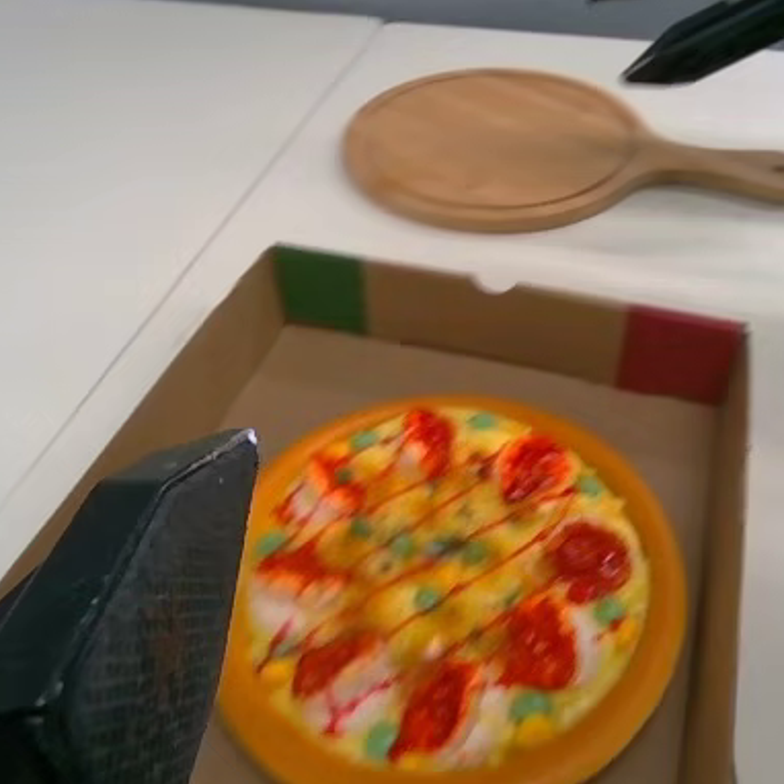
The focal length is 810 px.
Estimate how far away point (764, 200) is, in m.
0.473
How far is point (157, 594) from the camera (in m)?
0.069
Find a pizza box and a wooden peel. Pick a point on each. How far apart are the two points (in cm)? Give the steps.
Pizza box: pixel (323, 335), depth: about 39.2 cm
Wooden peel: pixel (468, 150), depth: about 50.4 cm
Difference across the image: about 14.0 cm
Depth difference = 50.4 - 39.2 = 11.2 cm
Straight-line distance = sqrt(difference across the image^2 + depth difference^2) = sqrt(14.0^2 + 11.2^2) = 17.9 cm
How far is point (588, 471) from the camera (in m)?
0.310
